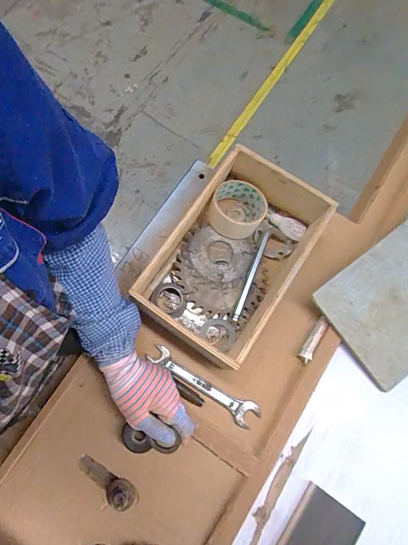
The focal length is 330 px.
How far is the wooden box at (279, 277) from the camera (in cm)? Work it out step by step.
Opposite edges: (286, 171), (175, 336)
True span across the line of sight ≈ 29.9 cm
Span in pixels = √((286 − 175)² + (336 − 171)²) = 199 px
Depth = focal length × true span / span in pixels = 330 × 29.9 / 199 = 49.6 cm
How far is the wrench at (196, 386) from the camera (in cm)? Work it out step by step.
Opposite edges: (160, 345), (259, 418)
True span across the line of sight ≈ 18.0 cm
Span in pixels = √((259 − 160)² + (418 − 345)²) = 123 px
Depth = focal length × true span / span in pixels = 330 × 18.0 / 123 = 48.3 cm
